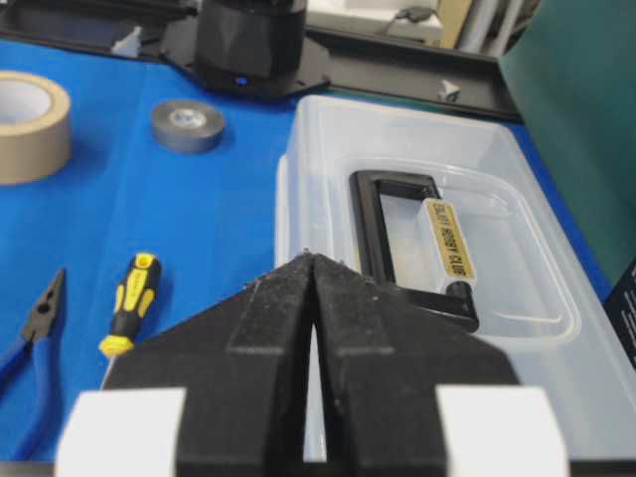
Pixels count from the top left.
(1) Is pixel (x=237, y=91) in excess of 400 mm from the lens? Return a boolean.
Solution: true
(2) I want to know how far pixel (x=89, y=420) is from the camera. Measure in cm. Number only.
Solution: 8.0
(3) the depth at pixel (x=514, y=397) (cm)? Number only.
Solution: 8.3
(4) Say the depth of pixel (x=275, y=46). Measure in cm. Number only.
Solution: 69.8
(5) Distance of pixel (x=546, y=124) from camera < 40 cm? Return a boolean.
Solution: false
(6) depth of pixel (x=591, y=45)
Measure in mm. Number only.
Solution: 678
